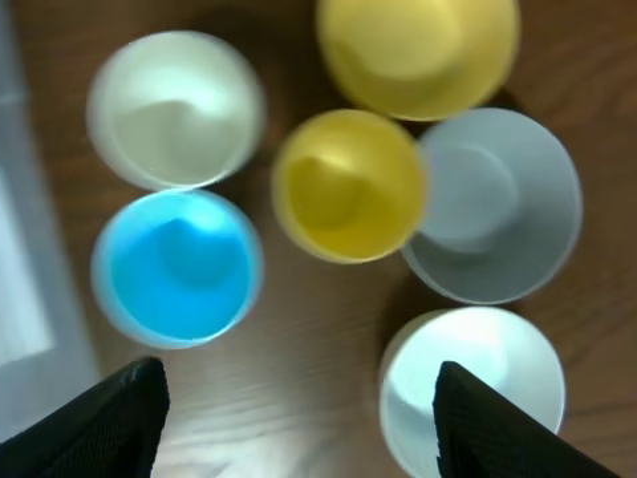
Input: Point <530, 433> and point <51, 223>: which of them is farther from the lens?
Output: point <51, 223>
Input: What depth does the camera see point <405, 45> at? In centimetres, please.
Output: around 30.3cm
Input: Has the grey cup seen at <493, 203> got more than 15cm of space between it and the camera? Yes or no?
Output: yes
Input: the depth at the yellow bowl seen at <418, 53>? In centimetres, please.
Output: around 30.4cm
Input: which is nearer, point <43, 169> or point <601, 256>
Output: point <43, 169>
